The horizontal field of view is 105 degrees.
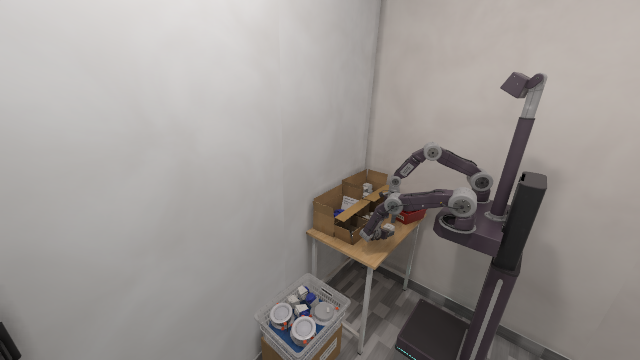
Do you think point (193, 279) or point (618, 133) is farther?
point (618, 133)

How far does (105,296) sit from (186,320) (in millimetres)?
359

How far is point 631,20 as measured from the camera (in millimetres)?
1073

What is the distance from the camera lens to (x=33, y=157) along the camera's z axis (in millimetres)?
577

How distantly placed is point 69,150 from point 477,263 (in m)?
2.162

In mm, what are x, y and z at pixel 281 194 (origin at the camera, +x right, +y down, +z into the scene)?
(-206, 77, 1330)

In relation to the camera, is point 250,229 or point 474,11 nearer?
point 250,229

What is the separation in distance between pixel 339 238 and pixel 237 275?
0.621 m

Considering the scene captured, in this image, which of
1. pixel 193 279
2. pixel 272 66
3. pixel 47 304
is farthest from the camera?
pixel 272 66

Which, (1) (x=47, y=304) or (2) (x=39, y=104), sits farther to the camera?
(1) (x=47, y=304)

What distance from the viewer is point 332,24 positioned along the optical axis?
1.347m

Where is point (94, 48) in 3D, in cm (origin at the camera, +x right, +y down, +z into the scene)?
(-55.9, -32.6, 61.8)

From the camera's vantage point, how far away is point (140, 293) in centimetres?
84.8

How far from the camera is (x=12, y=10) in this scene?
507mm

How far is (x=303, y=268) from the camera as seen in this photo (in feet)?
5.578

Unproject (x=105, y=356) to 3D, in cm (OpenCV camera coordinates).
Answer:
(-69.2, 56.9, 80.4)

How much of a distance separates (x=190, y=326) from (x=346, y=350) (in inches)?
41.68

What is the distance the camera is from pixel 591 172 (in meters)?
1.268

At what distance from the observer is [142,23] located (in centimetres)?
68.3

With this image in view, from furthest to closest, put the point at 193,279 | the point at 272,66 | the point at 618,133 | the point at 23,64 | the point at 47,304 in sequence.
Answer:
the point at 618,133 > the point at 272,66 > the point at 193,279 > the point at 47,304 > the point at 23,64

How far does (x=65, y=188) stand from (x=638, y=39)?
216.0 centimetres

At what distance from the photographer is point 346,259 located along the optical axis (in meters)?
2.073

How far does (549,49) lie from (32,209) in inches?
82.12
